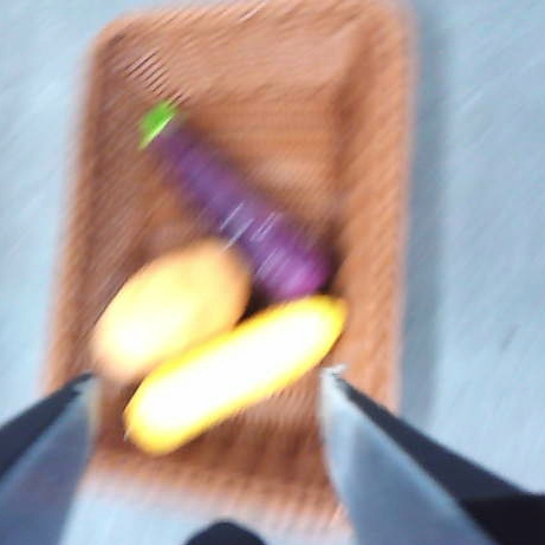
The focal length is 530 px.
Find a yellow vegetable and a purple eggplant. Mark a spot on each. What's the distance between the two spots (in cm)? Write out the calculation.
Yellow vegetable: at (252, 361), depth ≈ 28.9 cm
Purple eggplant: at (292, 266), depth ≈ 29.0 cm
Gap in the image plane ≈ 5.6 cm
Depth gap = 29.0 − 28.9 = 0.1 cm
Straight-line distance = √(gap in the image plane² + depth gap²) = √(5.6² + 0.1²) = 5.6 cm
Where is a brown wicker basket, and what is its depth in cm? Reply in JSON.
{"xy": [294, 85], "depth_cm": 34.8}
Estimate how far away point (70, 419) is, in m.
0.101
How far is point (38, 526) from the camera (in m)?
0.091
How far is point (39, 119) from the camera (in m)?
0.422
